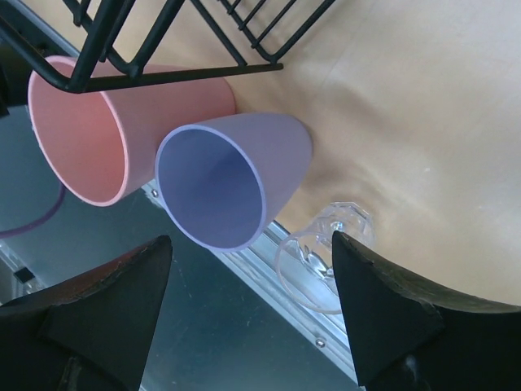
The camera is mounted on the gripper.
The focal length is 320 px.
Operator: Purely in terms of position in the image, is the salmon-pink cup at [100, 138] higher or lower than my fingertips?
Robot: higher
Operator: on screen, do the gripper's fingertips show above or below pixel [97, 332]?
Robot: above
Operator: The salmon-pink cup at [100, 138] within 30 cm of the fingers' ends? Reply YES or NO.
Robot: YES
